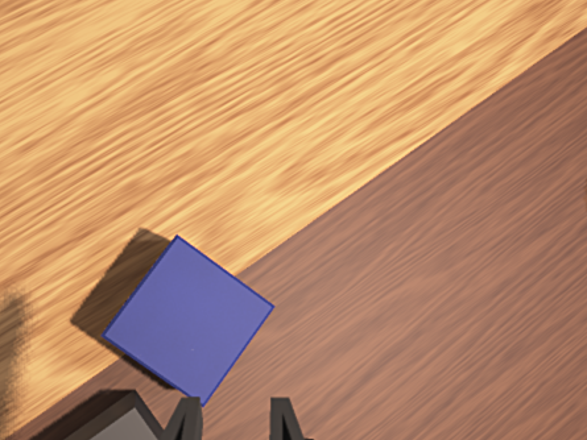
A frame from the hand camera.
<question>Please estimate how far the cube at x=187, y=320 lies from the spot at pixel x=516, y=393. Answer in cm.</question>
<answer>Around 17.8 cm</answer>
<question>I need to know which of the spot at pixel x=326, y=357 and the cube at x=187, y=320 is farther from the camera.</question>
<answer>The spot at pixel x=326, y=357</answer>
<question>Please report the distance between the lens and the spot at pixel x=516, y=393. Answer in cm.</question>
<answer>Around 36.3 cm</answer>
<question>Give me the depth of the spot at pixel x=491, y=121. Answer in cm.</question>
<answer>Around 37.2 cm</answer>
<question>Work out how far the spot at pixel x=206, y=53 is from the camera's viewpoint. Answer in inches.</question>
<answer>Around 13.6 in</answer>
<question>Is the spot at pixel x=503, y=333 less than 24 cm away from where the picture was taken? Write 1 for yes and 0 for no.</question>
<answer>0</answer>
